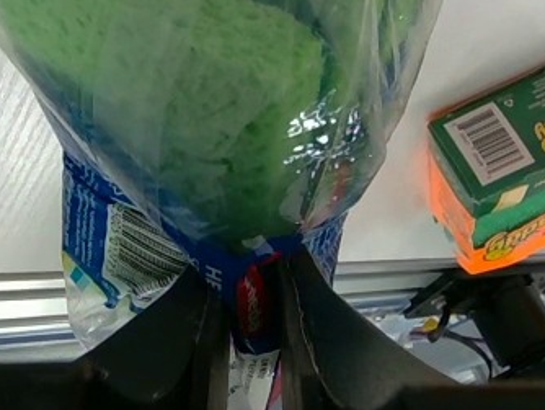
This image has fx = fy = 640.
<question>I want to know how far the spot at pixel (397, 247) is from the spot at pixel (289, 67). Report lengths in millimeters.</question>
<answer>Somewhere around 350 millimeters.</answer>
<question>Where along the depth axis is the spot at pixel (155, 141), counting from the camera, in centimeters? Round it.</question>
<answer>Maybe 10 centimeters.</answer>
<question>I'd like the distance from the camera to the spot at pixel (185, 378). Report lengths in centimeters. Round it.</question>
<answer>About 7 centimeters from the camera.</answer>
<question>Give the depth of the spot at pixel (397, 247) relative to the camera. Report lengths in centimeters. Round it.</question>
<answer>Somewhere near 44 centimeters.</answer>
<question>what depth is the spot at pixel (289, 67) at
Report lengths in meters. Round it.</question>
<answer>Roughly 0.10 meters.</answer>
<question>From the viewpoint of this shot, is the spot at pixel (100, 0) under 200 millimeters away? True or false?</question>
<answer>true</answer>
